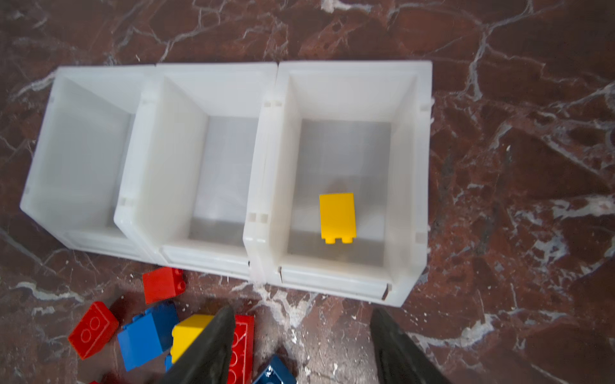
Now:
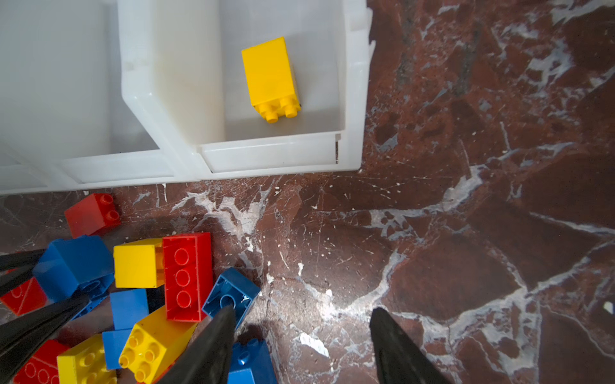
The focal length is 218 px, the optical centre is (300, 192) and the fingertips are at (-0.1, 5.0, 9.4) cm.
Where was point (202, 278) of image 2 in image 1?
[247, 361]
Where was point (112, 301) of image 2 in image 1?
[168, 364]
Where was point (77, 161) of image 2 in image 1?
[176, 250]
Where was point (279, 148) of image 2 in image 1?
[342, 282]
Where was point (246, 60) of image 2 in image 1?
[322, 204]
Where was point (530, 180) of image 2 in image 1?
[532, 337]
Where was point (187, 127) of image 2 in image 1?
[275, 253]
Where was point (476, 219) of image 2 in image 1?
[487, 360]
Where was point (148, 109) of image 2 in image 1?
[258, 248]
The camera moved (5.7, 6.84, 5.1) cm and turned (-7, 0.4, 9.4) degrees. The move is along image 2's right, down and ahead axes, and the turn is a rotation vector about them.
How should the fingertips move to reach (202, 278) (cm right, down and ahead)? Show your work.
Same point in image 1: (247, 361)
Lens distortion: small
Corrected for the turn = (247, 361) rotated by (7, -0.4, -9.4) degrees = (274, 328)
Parallax in x = 274 - 202 = 72 px
Pixels from centre = 274 - 300 = -26 px
Depth = (focal length * move right - pixels from centre * move ahead) / parallax = (218 * 5.7 - (-26) * 5.1) / 72 = (1242.6 - (-132.6)) / 72 = 1375.2 / 72 = 19.1 cm
Right of the camera ≈ -8.5 cm
Down from the camera ≈ 7.0 cm
Offset = (right, down, depth) - fingertips = (-8.5, 7.0, 19.1) - (-0.1, 5.0, 9.4) = (-8.4, 2.0, 9.7) cm
Between the fingers? no
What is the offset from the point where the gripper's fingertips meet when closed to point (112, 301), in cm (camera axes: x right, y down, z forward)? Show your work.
Same point in image 1: (168, 364)
Lens distortion: small
Corrected for the turn = (168, 364) rotated by (7, -0.4, -9.4) degrees = (203, 342)
Parallax in x = 203 - 112 = 91 px
Pixels from centre = 203 - 300 = -97 px
Depth = (focal length * move right - pixels from centre * move ahead) / parallax = (218 * 5.7 - (-97) * 5.1) / 91 = (1242.6 - (-494.7)) / 91 = 1737.3 / 91 = 19.1 cm
Right of the camera ≈ -16.5 cm
Down from the camera ≈ 9.0 cm
Offset = (right, down, depth) - fingertips = (-16.5, 9.0, 19.1) - (-0.1, 5.0, 9.4) = (-16.4, 4.0, 9.7) cm
Between the fingers? no
